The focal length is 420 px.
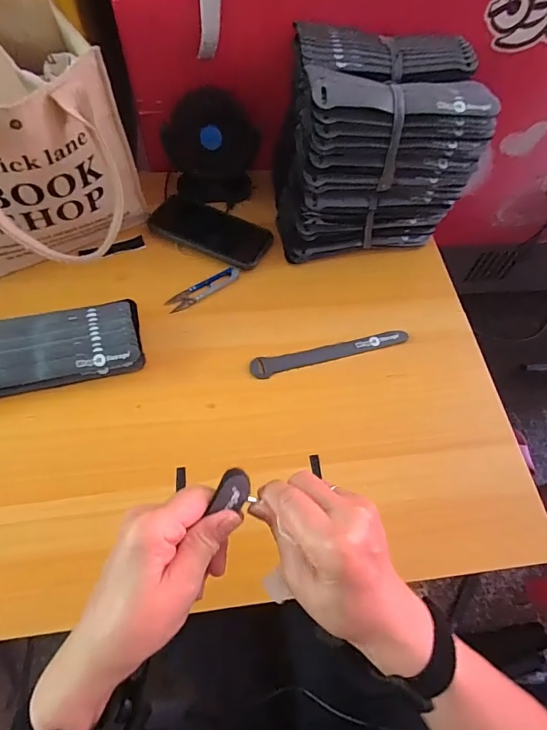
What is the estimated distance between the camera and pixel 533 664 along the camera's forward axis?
0.790 metres

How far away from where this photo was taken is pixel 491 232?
2.766ft

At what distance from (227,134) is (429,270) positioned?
1.074 ft

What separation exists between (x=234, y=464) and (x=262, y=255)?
0.939 ft

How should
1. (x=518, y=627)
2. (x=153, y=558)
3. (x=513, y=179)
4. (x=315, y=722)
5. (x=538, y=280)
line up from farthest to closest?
(x=538, y=280) → (x=518, y=627) → (x=513, y=179) → (x=315, y=722) → (x=153, y=558)

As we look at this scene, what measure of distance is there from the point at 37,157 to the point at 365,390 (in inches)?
16.59

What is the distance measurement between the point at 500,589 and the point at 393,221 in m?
0.818

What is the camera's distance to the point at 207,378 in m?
0.488

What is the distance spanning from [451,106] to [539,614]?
994 mm

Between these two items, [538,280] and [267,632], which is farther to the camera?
[538,280]

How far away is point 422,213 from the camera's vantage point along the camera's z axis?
555 mm

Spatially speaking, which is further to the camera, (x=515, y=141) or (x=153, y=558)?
(x=515, y=141)

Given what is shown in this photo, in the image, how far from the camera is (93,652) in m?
0.238

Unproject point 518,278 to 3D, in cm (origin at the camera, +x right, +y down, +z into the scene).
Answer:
(69.2, -24.5, 119.7)

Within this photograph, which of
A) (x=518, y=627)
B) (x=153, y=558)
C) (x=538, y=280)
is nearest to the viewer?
(x=153, y=558)

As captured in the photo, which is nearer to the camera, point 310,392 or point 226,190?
point 310,392

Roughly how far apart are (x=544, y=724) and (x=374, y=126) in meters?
0.524

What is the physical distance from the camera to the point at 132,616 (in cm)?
24.0

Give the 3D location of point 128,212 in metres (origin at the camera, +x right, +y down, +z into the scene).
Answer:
(-0.194, -0.204, 0.567)

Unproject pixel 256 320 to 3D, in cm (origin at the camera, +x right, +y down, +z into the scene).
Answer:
(-2.1, -5.4, 52.4)

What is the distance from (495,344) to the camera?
132.3cm

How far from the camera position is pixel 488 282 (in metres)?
1.179

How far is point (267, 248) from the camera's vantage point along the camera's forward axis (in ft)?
1.935
